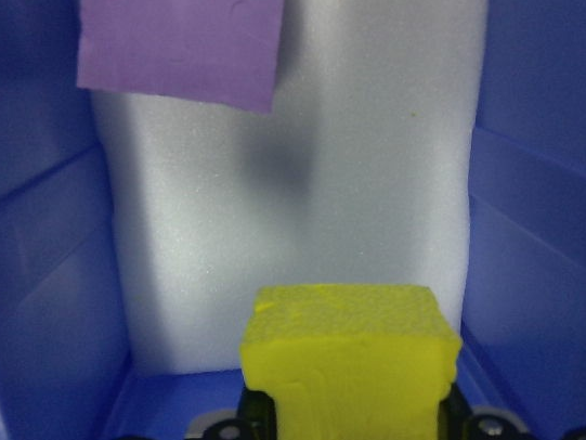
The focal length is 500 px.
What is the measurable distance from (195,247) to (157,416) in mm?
83

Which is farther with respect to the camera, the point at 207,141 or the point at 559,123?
the point at 207,141

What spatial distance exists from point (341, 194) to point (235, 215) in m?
0.051

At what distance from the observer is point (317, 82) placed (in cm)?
21.9

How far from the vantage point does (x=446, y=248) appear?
0.813ft

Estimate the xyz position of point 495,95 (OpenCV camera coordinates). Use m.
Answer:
(0.086, -0.053, 0.209)

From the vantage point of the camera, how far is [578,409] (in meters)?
0.167

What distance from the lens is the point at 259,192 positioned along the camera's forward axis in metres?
0.234

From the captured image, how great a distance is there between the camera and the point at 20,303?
0.522 feet

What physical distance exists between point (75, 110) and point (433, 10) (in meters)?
0.155

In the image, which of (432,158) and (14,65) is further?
(432,158)

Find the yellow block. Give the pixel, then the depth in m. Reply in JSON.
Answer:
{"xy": [350, 366], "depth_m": 0.129}

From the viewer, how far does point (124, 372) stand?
24.9 cm

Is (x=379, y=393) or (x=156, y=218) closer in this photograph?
(x=379, y=393)

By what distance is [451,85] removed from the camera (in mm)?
221

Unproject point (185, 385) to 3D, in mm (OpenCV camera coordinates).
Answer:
(-55, 85, 262)

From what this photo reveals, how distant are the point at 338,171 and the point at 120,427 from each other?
0.156 m

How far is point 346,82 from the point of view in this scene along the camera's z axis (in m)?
0.220
